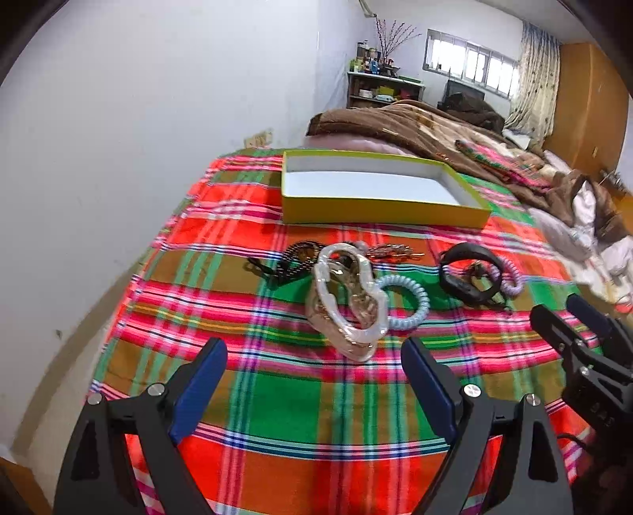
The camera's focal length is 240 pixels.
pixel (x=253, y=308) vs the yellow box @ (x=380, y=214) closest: pixel (x=253, y=308)
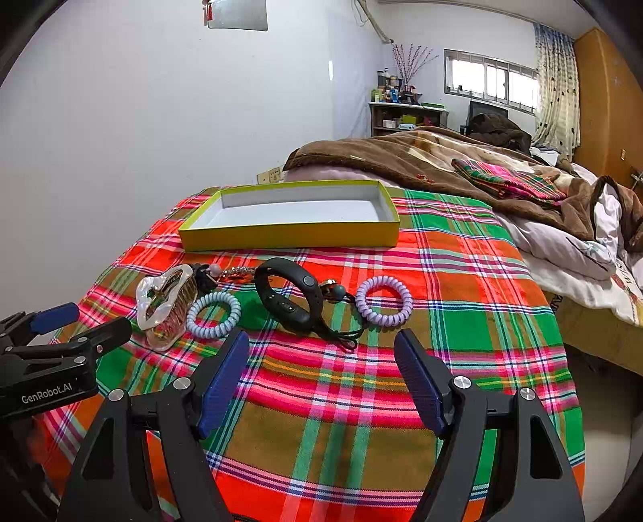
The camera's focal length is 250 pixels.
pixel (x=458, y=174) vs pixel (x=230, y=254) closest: pixel (x=230, y=254)
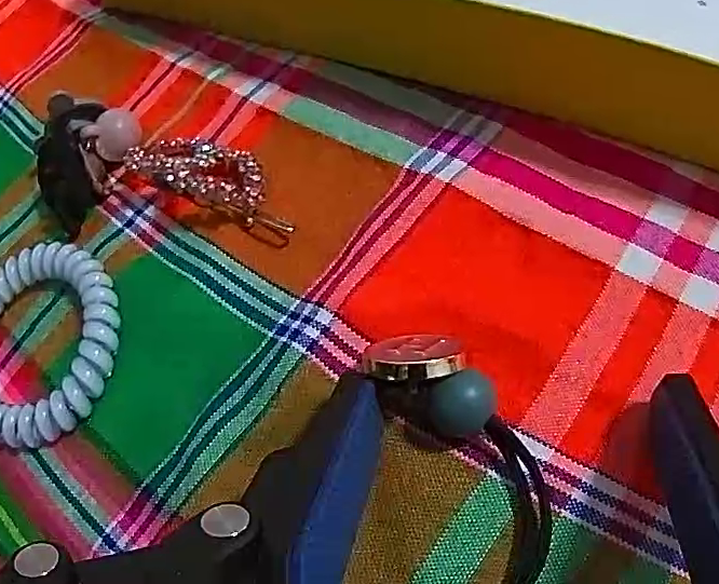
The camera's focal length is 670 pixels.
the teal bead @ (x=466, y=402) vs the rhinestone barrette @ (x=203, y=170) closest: the teal bead
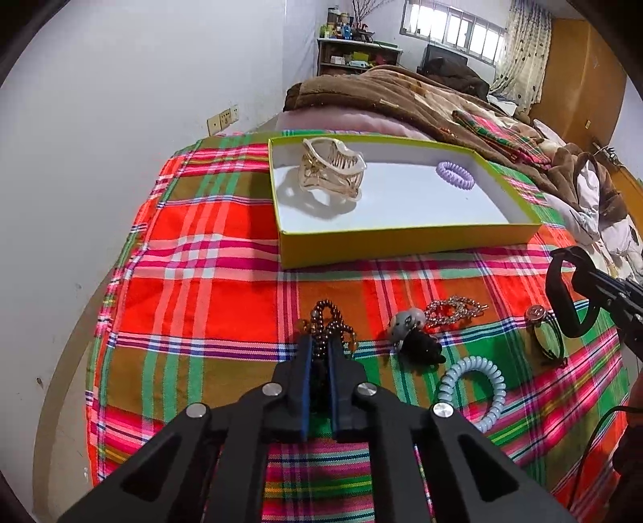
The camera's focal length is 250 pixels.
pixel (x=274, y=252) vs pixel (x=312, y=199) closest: pixel (x=274, y=252)
